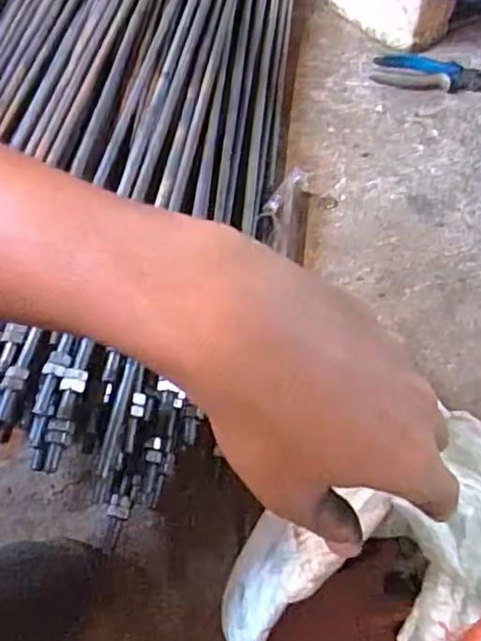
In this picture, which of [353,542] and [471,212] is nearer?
[353,542]

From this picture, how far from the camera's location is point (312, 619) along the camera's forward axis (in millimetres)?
484

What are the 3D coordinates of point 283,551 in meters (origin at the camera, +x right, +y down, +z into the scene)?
(0.027, 0.143, 0.395)

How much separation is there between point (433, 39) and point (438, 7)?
0.056m

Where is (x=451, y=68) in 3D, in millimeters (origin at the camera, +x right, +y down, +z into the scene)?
(286, -343, 831)

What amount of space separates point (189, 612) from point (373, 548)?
16.9cm

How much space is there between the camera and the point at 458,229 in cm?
73.8

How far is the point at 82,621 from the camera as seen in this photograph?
544 millimetres

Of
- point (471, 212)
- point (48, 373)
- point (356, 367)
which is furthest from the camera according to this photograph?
point (471, 212)

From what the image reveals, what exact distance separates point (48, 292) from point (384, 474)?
0.413 ft

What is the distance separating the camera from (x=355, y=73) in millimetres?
847

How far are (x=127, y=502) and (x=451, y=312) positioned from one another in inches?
15.63

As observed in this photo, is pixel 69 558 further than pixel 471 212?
No

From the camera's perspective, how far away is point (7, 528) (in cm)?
57.2

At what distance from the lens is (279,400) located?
0.606ft

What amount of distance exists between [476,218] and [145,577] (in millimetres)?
541

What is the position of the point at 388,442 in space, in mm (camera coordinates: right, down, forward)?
(49, 40, 209)

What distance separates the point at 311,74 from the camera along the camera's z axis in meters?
0.842

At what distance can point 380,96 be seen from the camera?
82.7 centimetres

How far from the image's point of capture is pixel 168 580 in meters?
0.555

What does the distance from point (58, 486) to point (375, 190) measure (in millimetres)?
492

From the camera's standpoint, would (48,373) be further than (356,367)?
Yes

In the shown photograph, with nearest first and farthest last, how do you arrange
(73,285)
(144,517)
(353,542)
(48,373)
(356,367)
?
1. (73,285)
2. (356,367)
3. (353,542)
4. (48,373)
5. (144,517)
